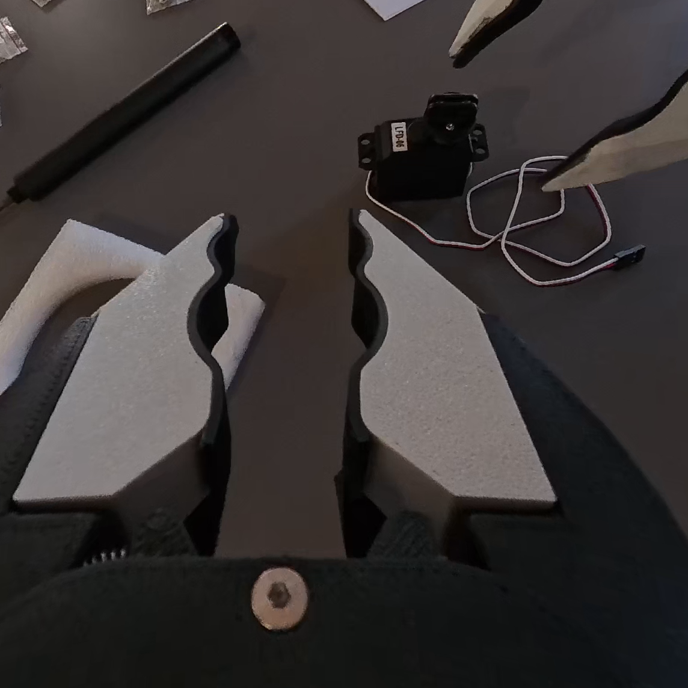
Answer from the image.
Query: What's the camera's distance to the surface at column 546, row 459? Use millimetres.
Result: 75
Query: What is the true 3D distance from the surface at column 34, row 414 to the surface at column 440, row 122? Use millimetres.
Result: 174
Query: Depth order question: does the surface at column 451, row 177 come after the surface at column 34, row 414 going away from the camera? True or false?
Result: true
Query: The surface at column 440, row 122: more than 300 millimeters from the lens or not? True or false?
Result: false
Query: Checking: how far is the surface at column 623, row 101 from my camera right now? Use millimetres.
Result: 239
